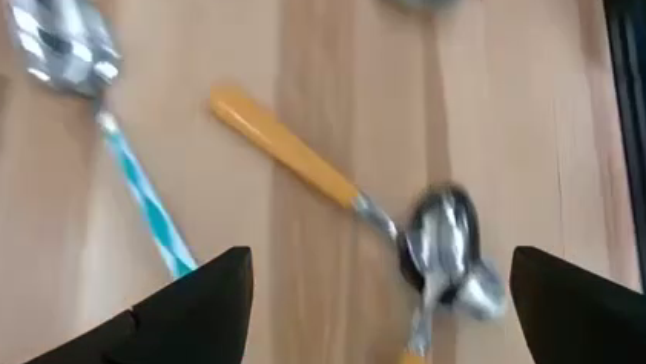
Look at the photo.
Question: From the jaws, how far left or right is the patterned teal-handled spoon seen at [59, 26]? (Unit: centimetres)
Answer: From here, 14.7 cm to the left.

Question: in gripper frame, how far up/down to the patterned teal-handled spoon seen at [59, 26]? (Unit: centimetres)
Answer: It's 4.5 cm up.

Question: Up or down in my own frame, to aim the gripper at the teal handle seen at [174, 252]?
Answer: You'd move down.

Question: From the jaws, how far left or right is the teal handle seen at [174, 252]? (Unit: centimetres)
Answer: From here, 9.0 cm to the left.

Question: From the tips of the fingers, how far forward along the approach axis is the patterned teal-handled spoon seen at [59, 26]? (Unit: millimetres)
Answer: 155 mm.

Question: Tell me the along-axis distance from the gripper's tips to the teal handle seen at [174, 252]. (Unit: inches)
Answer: 4.7 in in the pointing direction.

